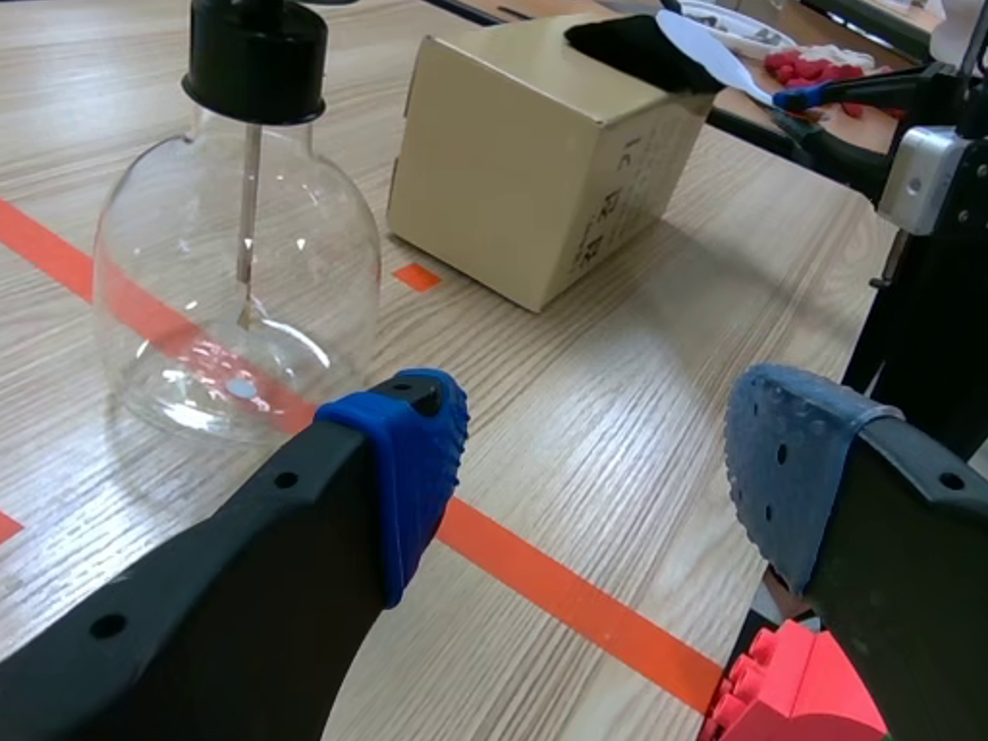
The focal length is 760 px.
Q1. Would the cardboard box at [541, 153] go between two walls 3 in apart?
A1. No.

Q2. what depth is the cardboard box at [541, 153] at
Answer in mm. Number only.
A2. 339

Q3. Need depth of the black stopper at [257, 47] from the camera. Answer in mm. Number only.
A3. 205

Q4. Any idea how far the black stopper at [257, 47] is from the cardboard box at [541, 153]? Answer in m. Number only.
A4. 0.156

